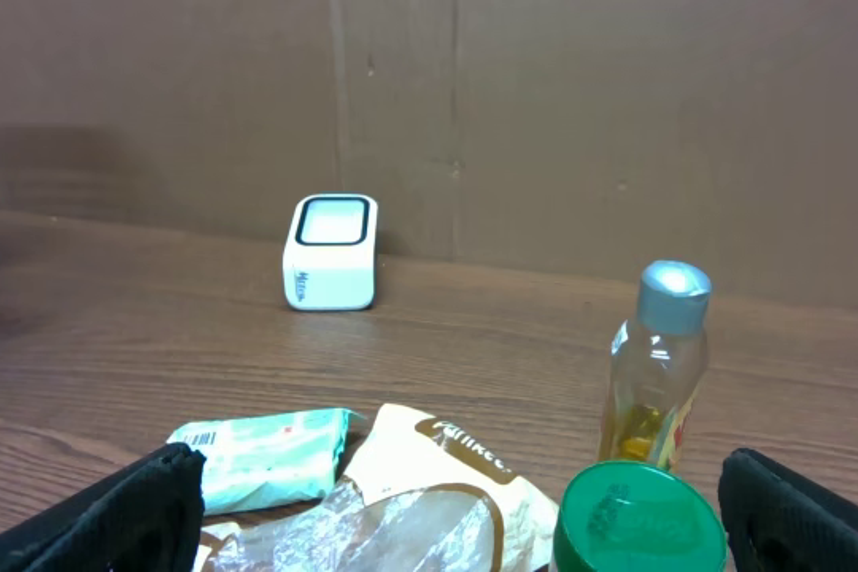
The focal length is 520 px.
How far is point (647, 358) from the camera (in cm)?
23.8
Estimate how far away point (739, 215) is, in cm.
54.2
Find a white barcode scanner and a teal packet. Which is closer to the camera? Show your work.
White barcode scanner: at (331, 235), depth ≈ 52.7 cm
Teal packet: at (272, 453), depth ≈ 31.2 cm
Depths: 31.2 < 52.7
Closer to the camera: teal packet
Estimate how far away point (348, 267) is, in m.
0.508
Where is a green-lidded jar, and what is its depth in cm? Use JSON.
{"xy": [639, 523], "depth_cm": 20.6}
